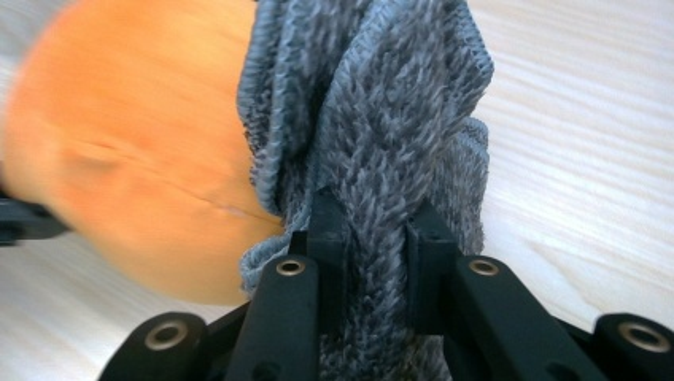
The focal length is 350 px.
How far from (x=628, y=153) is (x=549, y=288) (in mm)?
98

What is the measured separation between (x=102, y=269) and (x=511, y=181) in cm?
23.1

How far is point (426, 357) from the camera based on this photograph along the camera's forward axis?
8.7 cm

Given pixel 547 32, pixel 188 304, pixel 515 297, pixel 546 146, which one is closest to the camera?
pixel 515 297

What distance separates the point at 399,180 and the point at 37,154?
0.125 metres

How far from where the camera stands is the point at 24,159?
0.395 ft

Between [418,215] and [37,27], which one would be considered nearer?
[418,215]

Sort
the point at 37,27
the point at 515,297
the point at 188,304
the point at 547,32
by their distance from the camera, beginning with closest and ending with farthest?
the point at 515,297, the point at 188,304, the point at 547,32, the point at 37,27

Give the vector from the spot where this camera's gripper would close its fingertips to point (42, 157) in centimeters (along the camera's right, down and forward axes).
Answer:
(-11.0, -1.8, 0.6)

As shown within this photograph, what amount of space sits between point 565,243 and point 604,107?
9.6 centimetres

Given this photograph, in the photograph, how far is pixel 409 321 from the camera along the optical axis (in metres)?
0.079

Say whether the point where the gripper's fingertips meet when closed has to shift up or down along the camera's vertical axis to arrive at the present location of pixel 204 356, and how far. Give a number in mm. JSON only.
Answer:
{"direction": "down", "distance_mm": 22}

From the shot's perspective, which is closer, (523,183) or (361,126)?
(361,126)

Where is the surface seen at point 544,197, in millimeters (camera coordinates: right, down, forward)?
(115, 4, 190)

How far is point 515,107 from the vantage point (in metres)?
0.214

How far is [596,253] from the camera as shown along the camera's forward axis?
0.579 ft

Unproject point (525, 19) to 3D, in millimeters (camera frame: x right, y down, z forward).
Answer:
(133, -120, 242)

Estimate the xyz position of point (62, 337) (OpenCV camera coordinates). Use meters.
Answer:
(-0.138, 0.075, 0.173)

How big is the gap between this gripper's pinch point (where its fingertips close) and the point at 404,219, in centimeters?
3.3

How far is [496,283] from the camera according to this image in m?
0.065

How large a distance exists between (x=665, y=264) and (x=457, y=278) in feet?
0.578

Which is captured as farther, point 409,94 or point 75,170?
point 75,170

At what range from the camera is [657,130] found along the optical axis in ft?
0.663

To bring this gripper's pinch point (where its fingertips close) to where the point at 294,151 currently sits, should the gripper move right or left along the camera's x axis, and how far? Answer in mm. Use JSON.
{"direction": "left", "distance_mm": 20}

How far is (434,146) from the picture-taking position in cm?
8.0

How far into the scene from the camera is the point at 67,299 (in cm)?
18.1
